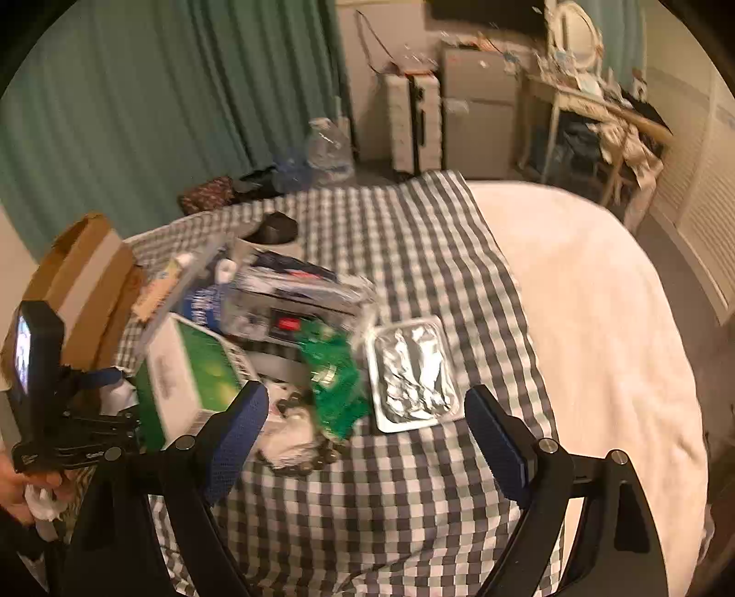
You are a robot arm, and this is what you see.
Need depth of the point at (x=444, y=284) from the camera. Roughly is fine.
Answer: 26 cm or so.
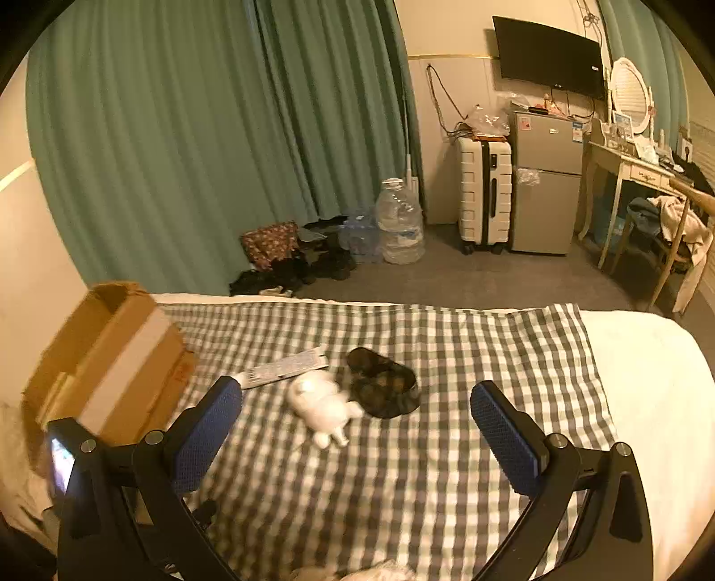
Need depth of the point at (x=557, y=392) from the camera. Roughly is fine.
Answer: 20 cm or so.
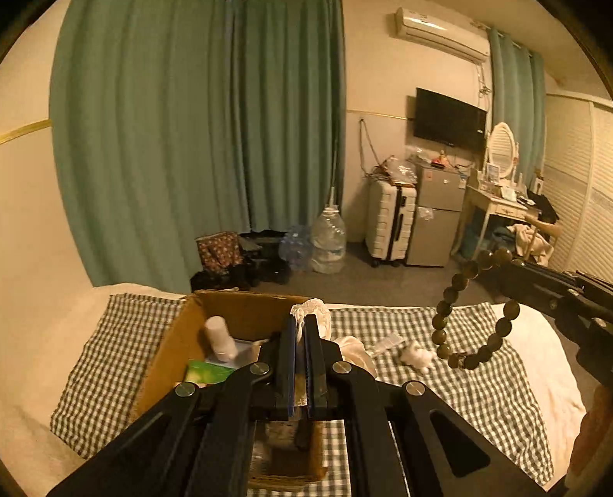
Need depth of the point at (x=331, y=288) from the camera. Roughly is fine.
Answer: 153 cm or so.
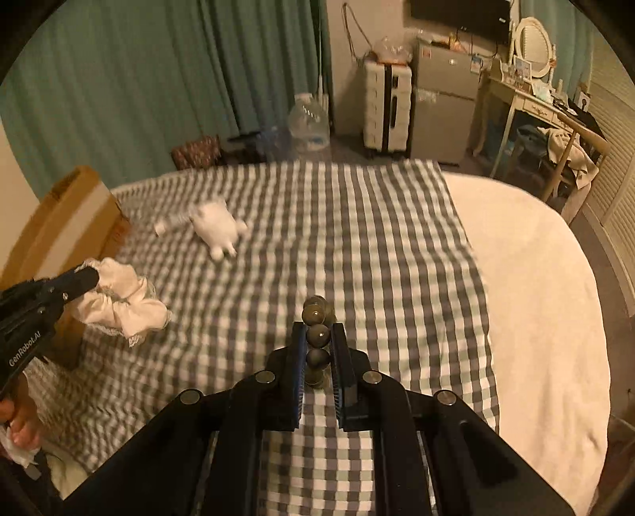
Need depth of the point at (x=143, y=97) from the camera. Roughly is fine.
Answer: 83 cm or so.
